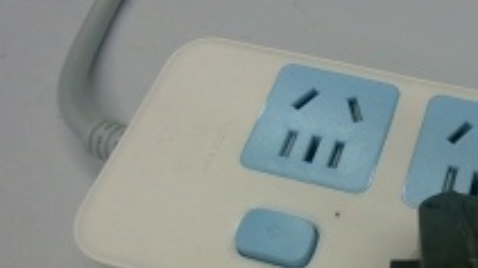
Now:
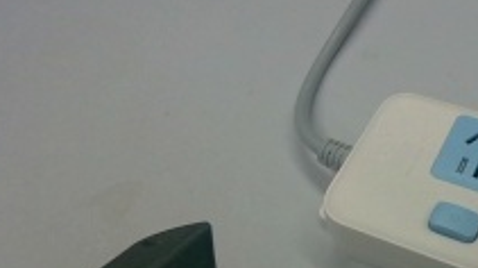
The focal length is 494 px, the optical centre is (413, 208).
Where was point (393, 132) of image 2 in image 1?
[183, 102]
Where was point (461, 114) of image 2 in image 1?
[287, 63]
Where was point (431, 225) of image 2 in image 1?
[239, 248]
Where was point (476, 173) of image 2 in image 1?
[310, 154]
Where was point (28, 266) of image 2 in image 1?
out of view
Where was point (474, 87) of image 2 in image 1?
[328, 17]
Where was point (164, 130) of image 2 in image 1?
out of view
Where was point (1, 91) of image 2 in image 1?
out of view
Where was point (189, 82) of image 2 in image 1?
out of view
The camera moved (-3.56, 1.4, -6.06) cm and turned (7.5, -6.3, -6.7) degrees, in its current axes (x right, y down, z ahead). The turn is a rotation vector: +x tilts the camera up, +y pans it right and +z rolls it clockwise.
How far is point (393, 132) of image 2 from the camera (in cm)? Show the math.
Same point in image 1: (183, 102)
Lens distortion: small
With the camera's turn undone = (183, 102) rotated by (-7.5, 6.3, 6.7) degrees = (259, 150)
Shift in x = 259 - 393 = -134 px
Pixels from centre = 259 - 413 = -154 px
Depth = (focal length · move right - pixels from centre · move ahead) / shift = (494 · (-3.56) - (-154) · (-6.06)) / (-134) = (-1758.64 - 933.24) / (-134) = -2691.88 / (-134) = 20.1 cm
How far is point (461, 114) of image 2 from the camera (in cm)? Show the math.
Same point in image 1: (287, 63)
Lens distortion: small
With the camera's turn undone = (287, 63) rotated by (-7.5, 6.3, 6.7) degrees = (359, 123)
Shift in x = 359 - 461 = -102 px
Pixels from centre = 359 - 413 = -54 px
Depth = (focal length · move right - pixels from centre · move ahead) / shift = (494 · (-3.56) - (-54) · (-6.06)) / (-102) = (-1758.64 - 327.24) / (-102) = -2085.88 / (-102) = 20.4 cm
